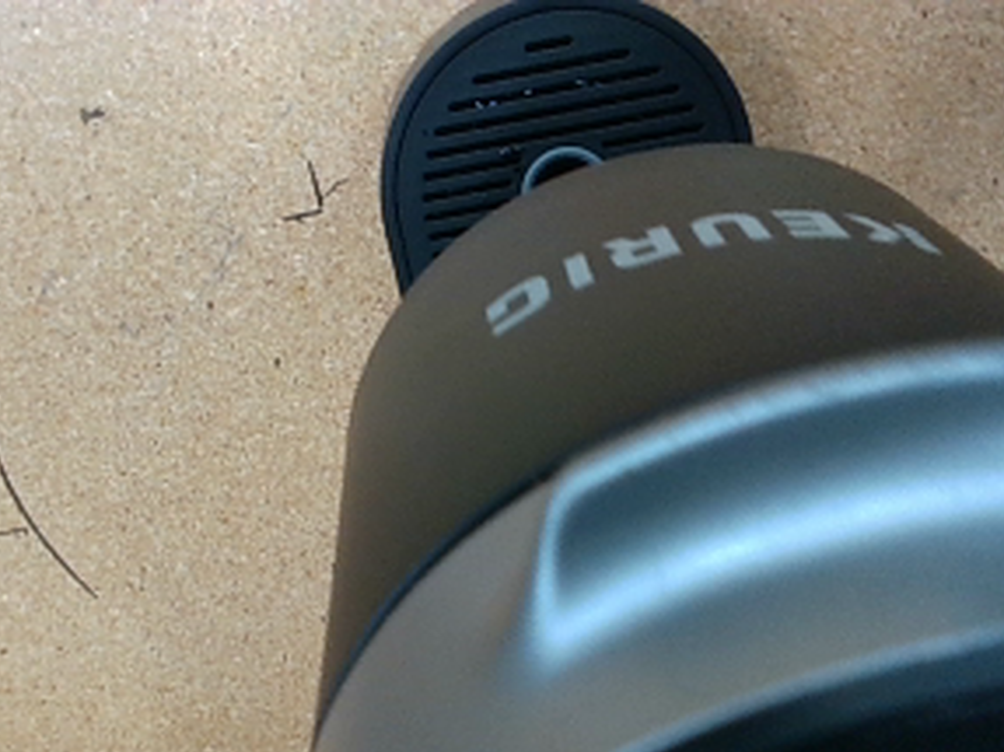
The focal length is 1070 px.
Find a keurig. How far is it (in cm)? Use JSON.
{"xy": [662, 421], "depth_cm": 10.4}
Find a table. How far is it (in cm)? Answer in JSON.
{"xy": [120, 386], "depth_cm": 39.6}
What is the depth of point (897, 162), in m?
0.37
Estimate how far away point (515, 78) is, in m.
0.32
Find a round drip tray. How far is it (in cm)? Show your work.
Position in the image: (561, 120)
Opposite edges: (381, 175), (696, 38)
Size in pixels = √((696 − 381)² + (175 − 38)²) = 344 px
True size ≈ 10.3 cm
Depth = focal length × true size ÷ size in pixels = 1070 × 10.3 ÷ 344 = 32.0 cm
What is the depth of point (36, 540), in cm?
42.6
